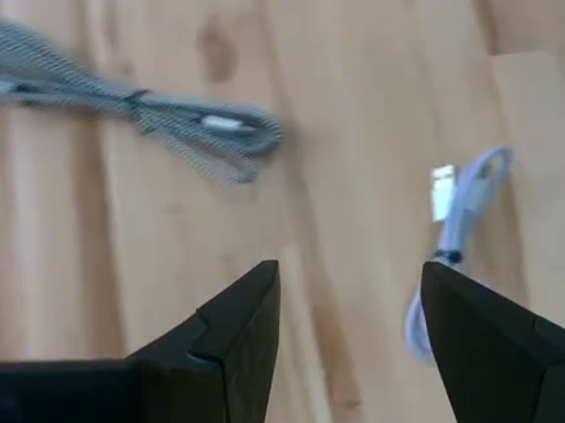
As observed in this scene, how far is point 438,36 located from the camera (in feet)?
0.762

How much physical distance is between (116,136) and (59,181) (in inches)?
1.32

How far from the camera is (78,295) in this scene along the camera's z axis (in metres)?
0.201

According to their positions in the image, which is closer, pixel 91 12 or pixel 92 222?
pixel 92 222

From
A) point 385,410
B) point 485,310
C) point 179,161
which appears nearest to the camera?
point 485,310

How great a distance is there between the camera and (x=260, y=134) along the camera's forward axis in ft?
0.700

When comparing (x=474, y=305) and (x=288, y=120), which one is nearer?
(x=474, y=305)

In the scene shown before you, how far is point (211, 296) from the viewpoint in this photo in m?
0.202

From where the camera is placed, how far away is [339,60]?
0.229 meters

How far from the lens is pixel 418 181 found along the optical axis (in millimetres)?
215

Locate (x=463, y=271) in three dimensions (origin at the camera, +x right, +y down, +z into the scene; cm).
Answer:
(9.2, 3.1, 20.6)

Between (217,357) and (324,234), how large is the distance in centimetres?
15.1

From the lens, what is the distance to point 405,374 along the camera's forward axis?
0.644 ft

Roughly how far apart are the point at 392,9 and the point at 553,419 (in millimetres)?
234

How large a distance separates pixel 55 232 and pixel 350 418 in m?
0.162

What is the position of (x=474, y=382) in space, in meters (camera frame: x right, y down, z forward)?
(0.036, 0.032, 0.076)

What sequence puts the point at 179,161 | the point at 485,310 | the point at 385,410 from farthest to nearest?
the point at 179,161 → the point at 385,410 → the point at 485,310

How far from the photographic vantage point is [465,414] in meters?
0.080

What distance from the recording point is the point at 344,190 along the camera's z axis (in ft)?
0.700

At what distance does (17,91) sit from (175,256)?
0.358 feet

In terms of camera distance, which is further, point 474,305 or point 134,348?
point 134,348

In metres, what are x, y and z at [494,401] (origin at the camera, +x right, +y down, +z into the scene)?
(0.037, 0.033, 0.070)

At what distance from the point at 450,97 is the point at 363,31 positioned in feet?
0.202
